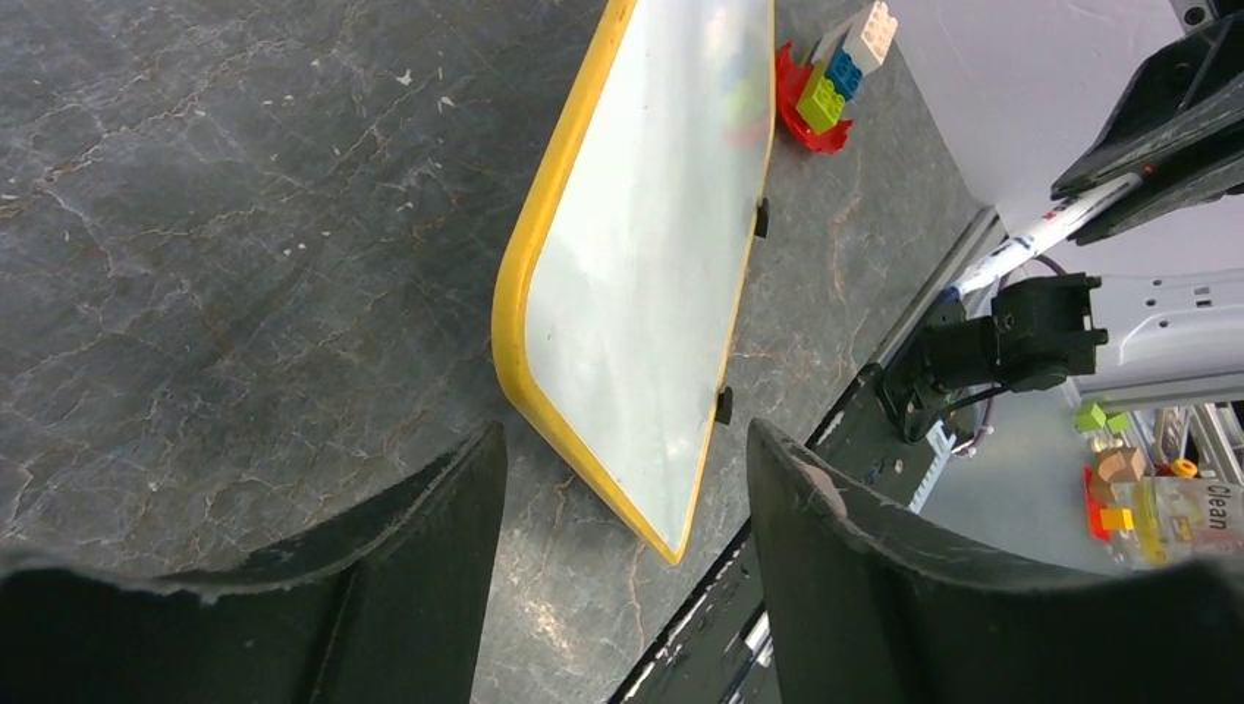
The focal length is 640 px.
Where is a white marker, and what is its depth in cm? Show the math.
Pixel: (1081, 206)
Endpoints: (958, 293), (1130, 173)
Span in the image = √((1130 − 958)² + (293 − 173)²) = 210 px
Actual span ≈ 6.4 cm
Distance = focal length × actual span / span in the image = 640 × 6.4 / 210 = 19.5 cm
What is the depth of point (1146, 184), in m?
0.19
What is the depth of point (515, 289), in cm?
13.7
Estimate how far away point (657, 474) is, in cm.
28.2
